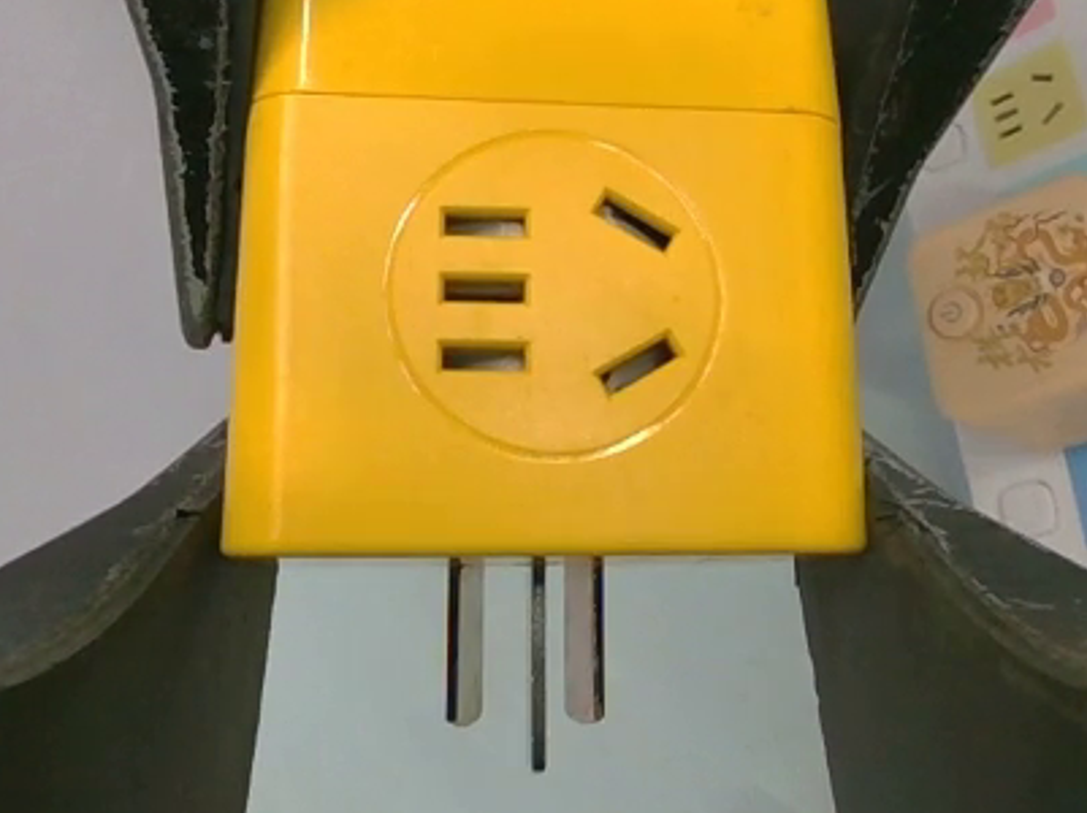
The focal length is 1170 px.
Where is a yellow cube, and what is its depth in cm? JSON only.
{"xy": [548, 331], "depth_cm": 10.7}
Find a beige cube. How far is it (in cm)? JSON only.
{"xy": [1061, 329], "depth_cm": 28.9}
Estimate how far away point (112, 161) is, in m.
0.590
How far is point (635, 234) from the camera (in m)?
0.111
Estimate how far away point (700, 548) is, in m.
0.106
